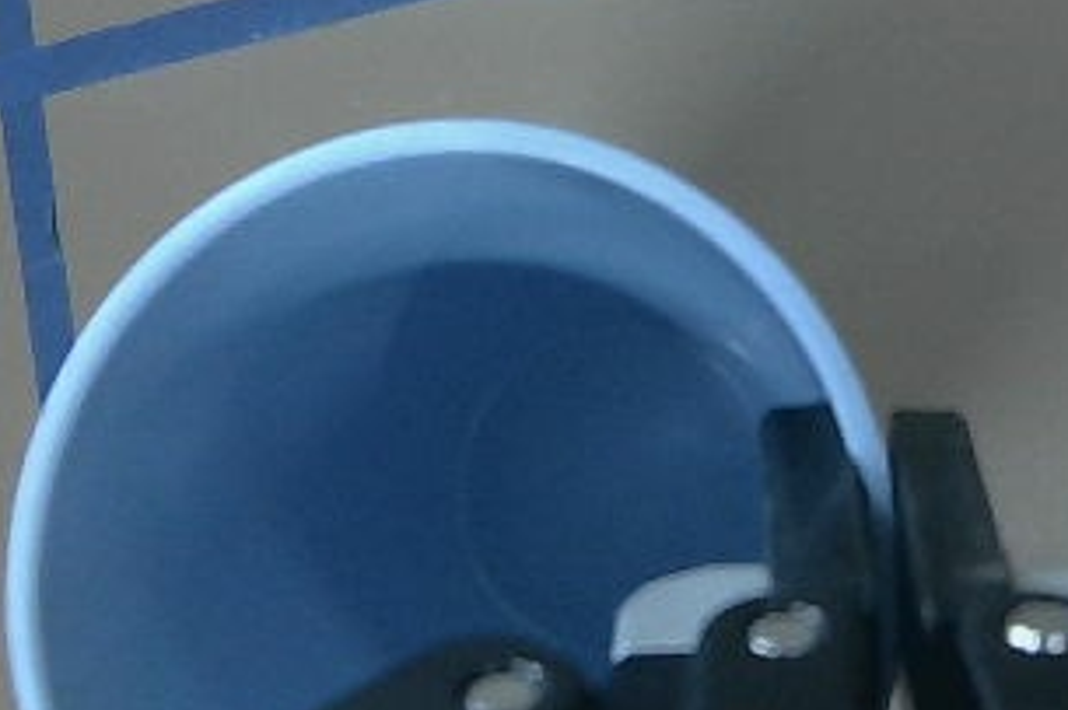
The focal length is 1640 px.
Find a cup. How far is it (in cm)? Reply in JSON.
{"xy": [358, 445], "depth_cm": 21.6}
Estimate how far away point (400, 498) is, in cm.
22.6
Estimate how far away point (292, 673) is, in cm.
19.7
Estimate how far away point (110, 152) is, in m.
0.310
